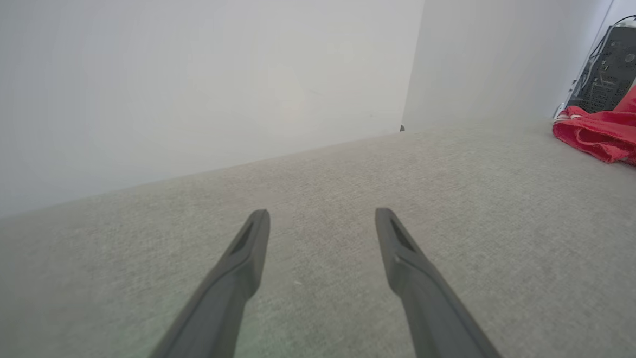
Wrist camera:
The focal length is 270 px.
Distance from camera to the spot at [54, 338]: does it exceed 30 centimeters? Nope.
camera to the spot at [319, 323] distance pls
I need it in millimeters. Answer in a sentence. The spot at [319, 323] is at a depth of 122 millimeters.
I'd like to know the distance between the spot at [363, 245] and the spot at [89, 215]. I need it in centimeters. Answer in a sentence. A string stretched from the spot at [363, 245] to the spot at [89, 215] would measure 20.8 centimeters.
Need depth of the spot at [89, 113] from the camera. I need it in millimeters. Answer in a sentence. The spot at [89, 113] lies at roughly 392 millimeters from the camera.
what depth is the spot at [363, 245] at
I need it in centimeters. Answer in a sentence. Along the camera's viewing axis, the spot at [363, 245] is 16.5 centimeters out.
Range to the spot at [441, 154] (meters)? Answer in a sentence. The spot at [441, 154] lies at roughly 0.288 meters from the camera.
